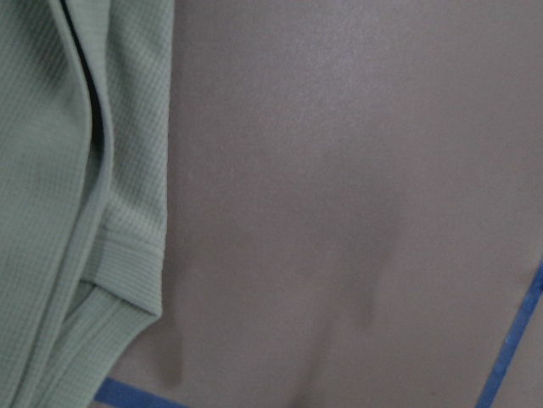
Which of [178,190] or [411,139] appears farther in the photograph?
[411,139]

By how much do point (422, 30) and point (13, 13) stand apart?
0.574 ft

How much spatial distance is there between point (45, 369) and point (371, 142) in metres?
0.163

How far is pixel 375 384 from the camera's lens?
19.3cm

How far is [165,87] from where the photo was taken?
154 millimetres

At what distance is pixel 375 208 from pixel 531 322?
122mm

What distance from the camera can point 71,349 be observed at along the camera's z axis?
0.475 feet

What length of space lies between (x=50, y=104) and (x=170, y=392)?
12.1 centimetres

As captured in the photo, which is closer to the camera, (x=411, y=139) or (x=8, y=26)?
(x=8, y=26)

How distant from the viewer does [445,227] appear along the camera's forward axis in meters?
0.201

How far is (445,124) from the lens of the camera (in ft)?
0.650

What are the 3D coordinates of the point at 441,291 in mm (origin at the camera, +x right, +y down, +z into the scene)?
(87, 46, 202)

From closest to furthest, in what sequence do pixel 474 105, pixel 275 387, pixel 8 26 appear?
1. pixel 8 26
2. pixel 275 387
3. pixel 474 105

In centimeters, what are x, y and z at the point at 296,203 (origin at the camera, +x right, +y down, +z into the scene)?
(1.1, 0.0, 17.6)

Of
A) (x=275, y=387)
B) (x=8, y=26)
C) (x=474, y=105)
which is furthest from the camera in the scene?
(x=474, y=105)

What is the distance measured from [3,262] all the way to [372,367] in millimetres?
165

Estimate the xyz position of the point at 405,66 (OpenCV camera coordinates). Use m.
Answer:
(0.064, -0.066, 0.190)

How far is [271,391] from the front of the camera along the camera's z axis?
17.6cm

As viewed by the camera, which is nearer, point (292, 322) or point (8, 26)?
point (8, 26)

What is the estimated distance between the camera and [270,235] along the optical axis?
0.567ft

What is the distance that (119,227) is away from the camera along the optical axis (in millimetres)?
150

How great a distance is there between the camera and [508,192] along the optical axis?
212mm
